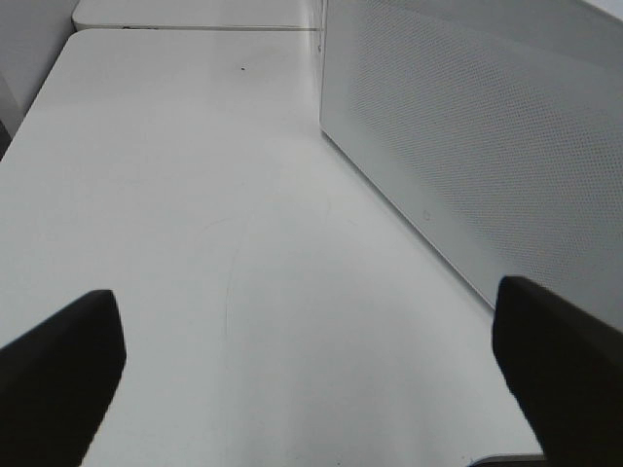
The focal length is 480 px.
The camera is 14 in above the table.
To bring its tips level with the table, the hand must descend 10 in.
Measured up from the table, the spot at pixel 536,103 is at 7 in.
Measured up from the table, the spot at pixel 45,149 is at 0 in.
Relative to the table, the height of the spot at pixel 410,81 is 5 in.
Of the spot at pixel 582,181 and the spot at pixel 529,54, the spot at pixel 529,54 is higher.
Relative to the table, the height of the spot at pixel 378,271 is 0 in.
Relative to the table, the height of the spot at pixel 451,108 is 6 in.
